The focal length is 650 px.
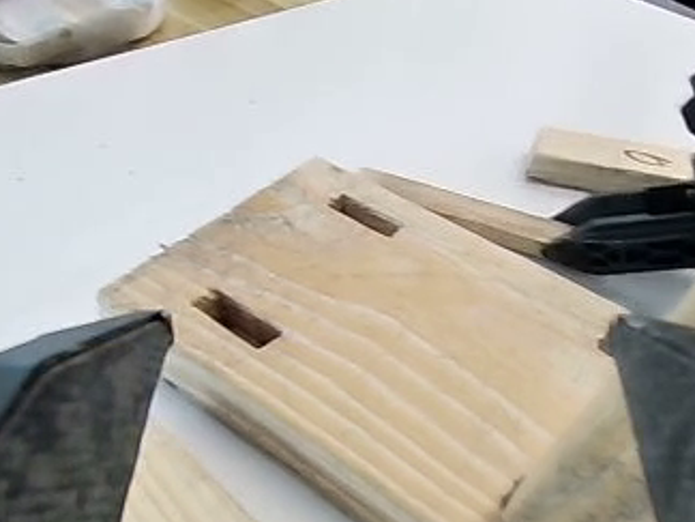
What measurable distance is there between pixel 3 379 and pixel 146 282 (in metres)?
0.189

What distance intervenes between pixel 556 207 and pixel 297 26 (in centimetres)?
25.3

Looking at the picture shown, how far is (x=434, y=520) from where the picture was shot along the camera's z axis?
7.46 inches

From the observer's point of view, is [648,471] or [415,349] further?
[415,349]

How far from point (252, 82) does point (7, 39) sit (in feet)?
0.525

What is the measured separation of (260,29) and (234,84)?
0.277 ft

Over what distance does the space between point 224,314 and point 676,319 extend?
0.181 meters

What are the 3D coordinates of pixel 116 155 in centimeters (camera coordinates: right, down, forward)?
(-12.4, -5.7, 35.7)

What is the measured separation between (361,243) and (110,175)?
14.8 centimetres

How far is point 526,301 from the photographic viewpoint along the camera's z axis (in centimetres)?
26.6

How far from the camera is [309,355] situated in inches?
9.12

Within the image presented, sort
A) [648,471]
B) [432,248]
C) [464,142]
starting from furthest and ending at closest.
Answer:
[464,142], [432,248], [648,471]

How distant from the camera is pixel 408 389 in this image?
22.4cm

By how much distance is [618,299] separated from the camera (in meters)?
0.306

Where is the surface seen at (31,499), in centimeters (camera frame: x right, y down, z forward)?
(-3.0, 2.3, 6.4)

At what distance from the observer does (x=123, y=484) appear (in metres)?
0.083

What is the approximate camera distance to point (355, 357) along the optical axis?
9.19 inches

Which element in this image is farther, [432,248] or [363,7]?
[363,7]

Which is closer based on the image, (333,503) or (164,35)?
(333,503)

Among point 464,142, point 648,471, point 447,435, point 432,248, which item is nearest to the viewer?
point 648,471

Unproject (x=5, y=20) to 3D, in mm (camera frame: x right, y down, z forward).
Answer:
(-220, -155, 430)

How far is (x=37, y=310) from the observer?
273 millimetres

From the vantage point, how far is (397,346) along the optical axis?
239mm
